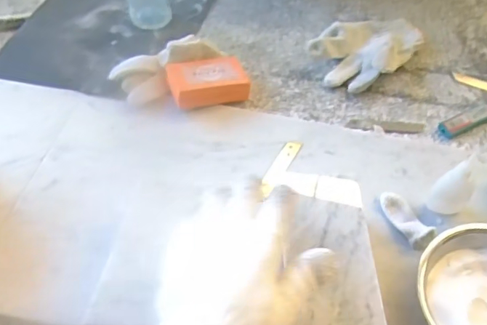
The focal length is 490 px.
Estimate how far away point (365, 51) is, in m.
0.674
